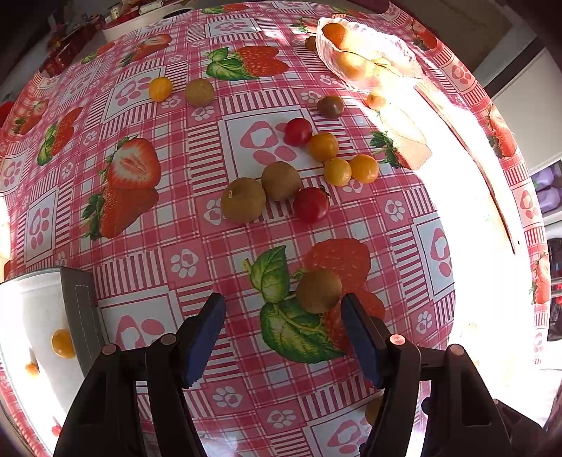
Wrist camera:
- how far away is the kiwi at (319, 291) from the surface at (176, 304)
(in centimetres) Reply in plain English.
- Best guess: 8.8 centimetres.
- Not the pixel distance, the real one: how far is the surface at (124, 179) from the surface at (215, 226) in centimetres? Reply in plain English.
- About 8.9 centimetres apart.
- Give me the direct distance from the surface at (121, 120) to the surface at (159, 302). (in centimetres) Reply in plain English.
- Roughly 17.2 centimetres in a straight line.
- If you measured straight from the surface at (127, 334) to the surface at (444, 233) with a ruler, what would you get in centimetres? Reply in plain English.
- Straight line: 26.4 centimetres.
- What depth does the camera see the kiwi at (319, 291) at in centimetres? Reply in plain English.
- 11.3 centimetres.
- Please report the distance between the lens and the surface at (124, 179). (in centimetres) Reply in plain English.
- Approximately 13.0 centimetres.
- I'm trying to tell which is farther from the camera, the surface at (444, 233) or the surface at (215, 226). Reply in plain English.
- Farther: the surface at (444, 233)
